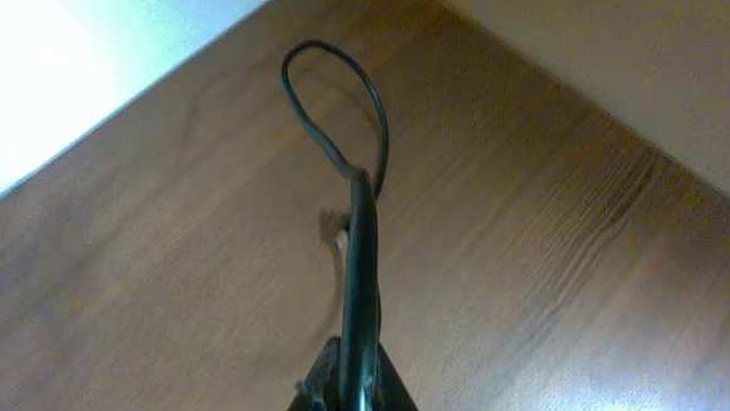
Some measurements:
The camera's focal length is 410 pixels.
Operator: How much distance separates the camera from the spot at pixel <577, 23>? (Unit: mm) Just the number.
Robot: 371
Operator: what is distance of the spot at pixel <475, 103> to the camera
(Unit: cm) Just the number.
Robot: 40.5
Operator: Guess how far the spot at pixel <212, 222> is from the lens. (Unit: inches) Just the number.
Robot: 13.7
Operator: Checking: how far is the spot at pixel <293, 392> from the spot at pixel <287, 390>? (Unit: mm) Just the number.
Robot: 5
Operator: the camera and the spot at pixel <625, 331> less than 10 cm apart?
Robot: No
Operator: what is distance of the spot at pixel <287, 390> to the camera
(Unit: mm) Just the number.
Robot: 302
